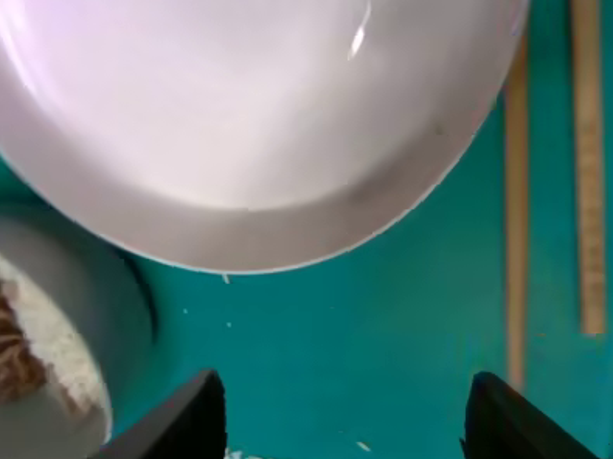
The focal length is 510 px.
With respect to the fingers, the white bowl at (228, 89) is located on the left.
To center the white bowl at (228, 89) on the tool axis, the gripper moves 1.5 in left and 1.6 in up.
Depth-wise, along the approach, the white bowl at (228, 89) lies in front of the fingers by 3.7 in.
